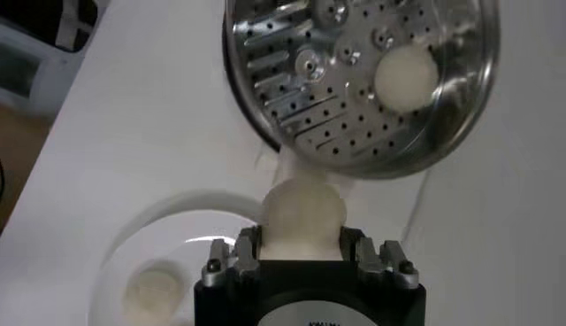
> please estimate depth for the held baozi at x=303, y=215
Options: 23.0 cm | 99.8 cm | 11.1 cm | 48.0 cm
23.0 cm
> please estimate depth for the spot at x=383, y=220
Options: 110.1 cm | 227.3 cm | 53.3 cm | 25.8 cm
53.3 cm
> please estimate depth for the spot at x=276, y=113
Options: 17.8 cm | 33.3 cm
33.3 cm
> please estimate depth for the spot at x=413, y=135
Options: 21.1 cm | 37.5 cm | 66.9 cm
37.5 cm
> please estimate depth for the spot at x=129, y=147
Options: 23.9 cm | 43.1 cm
43.1 cm
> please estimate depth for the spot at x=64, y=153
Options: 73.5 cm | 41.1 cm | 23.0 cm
41.1 cm
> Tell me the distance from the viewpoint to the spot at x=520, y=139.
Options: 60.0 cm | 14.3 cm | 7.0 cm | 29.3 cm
60.0 cm
